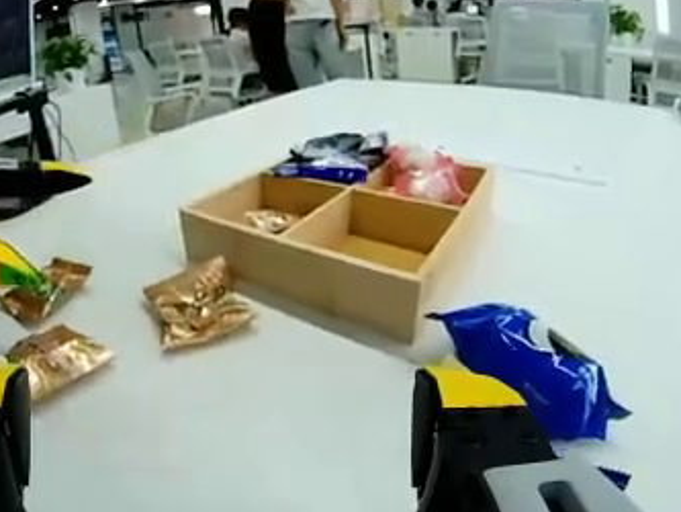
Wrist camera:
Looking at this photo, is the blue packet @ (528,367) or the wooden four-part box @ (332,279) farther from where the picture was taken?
wooden four-part box
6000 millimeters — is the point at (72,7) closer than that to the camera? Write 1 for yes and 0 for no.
1
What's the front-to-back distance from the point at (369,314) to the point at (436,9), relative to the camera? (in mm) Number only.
4804
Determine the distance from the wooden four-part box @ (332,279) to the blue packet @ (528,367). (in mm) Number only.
133
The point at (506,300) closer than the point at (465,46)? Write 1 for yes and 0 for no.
1
